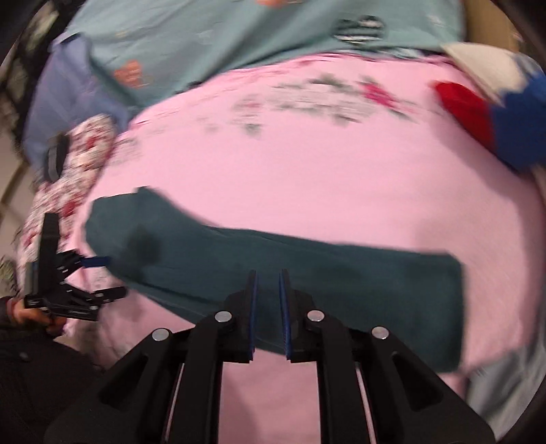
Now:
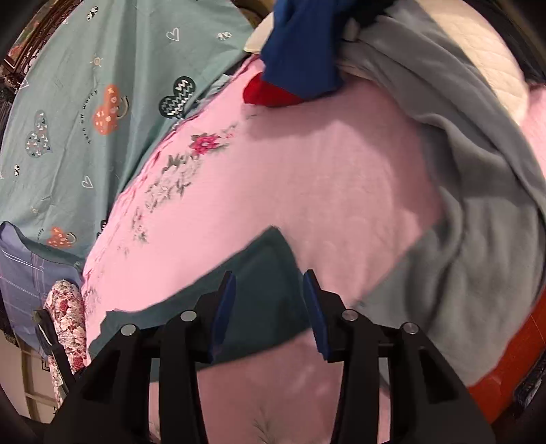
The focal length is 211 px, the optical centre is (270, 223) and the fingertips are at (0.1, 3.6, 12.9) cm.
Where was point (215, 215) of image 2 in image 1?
[383, 182]
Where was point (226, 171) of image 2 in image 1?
[405, 143]
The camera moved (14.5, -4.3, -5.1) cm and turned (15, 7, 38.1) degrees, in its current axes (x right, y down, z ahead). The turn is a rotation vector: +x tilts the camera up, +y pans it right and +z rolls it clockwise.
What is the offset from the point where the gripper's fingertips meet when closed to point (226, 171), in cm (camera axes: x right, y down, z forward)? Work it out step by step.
Match in image 1: (405, 143)
Lens distortion: too large to triangulate
Estimated depth: about 33.5 cm
Right of the camera: about -7.3 cm
Down from the camera: about -8.4 cm
Offset = (right, down, depth) - fingertips = (-7.3, -8.4, 33.5) - (0.1, 3.6, 12.9) = (-7.4, -12.0, 20.6) cm
Would the fingertips close on that exact spot? no
